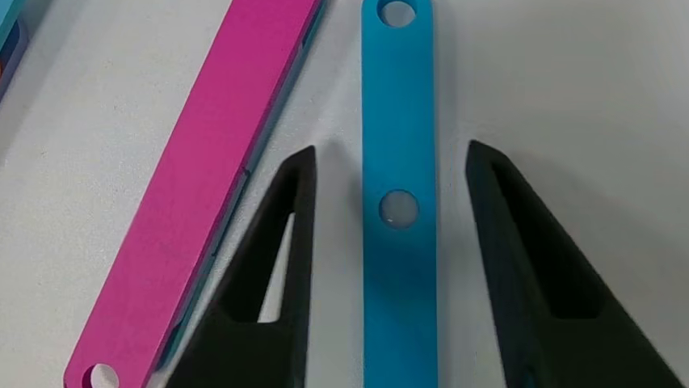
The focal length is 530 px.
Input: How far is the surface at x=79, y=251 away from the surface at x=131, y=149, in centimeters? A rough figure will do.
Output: 3cm
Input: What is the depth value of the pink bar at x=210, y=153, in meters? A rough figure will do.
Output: 0.13m
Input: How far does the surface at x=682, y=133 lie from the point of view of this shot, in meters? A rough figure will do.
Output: 0.13m
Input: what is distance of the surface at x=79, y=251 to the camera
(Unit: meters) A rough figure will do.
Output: 0.14m
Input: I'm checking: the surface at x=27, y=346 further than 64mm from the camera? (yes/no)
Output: Yes
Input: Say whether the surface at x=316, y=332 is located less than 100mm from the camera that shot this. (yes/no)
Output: No
